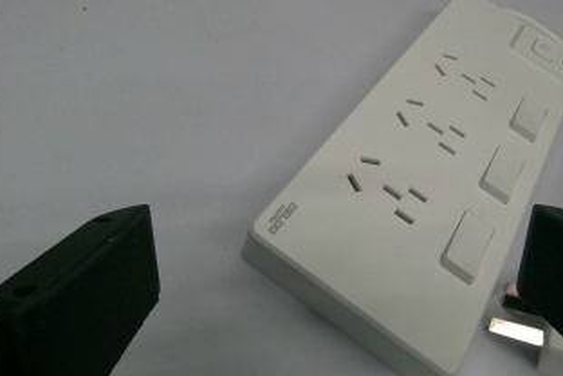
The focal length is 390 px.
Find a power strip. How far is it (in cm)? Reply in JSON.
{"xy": [379, 237], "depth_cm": 14.6}
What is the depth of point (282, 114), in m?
0.193
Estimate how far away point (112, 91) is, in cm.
17.7
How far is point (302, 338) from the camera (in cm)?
14.7
